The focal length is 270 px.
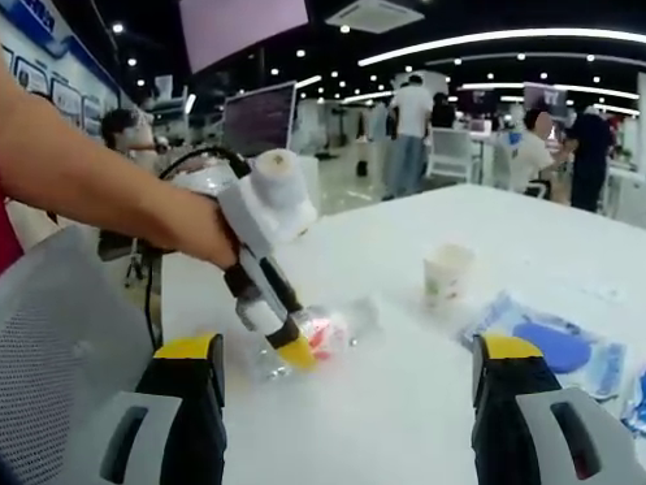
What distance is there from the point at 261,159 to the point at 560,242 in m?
0.665

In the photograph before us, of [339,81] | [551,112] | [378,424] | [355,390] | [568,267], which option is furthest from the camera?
[339,81]

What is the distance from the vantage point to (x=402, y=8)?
7.168ft

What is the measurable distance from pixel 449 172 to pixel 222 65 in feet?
8.202

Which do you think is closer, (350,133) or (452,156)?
(452,156)

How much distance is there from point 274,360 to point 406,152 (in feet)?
10.487

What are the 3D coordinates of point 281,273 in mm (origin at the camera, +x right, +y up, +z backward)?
(-46, -35, -305)

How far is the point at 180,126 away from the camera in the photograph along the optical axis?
4044mm

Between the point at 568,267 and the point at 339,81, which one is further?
the point at 339,81

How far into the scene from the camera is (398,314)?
0.357 metres

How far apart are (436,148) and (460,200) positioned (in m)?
2.120

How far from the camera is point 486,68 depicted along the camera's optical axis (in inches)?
161.13

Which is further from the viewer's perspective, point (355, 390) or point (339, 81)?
point (339, 81)

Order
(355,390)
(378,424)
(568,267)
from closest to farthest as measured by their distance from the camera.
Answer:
(378,424) < (355,390) < (568,267)

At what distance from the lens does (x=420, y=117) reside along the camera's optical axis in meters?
2.852

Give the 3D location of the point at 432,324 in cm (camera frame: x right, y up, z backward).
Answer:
(13.8, -10.9, -32.6)

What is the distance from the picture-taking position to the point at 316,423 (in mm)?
214

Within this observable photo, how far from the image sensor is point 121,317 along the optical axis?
0.878 feet

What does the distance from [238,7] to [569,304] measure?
1024 millimetres

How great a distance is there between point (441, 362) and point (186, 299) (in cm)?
38.3

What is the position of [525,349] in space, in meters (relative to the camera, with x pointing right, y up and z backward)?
(0.076, -0.044, -0.079)

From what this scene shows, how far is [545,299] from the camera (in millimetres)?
316

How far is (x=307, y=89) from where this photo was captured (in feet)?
15.793
